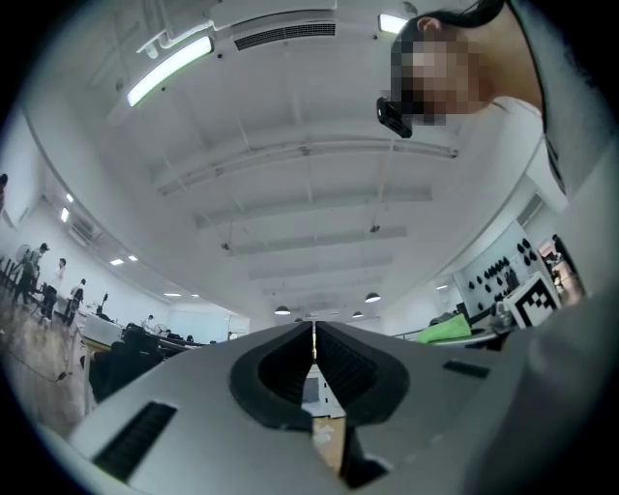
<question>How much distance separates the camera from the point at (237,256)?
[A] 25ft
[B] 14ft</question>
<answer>B</answer>
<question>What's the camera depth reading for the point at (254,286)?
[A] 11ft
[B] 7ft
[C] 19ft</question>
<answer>C</answer>
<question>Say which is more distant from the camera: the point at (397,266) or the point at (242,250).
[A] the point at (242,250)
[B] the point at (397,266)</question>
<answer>B</answer>
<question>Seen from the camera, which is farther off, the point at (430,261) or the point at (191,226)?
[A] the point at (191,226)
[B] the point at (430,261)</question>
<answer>B</answer>
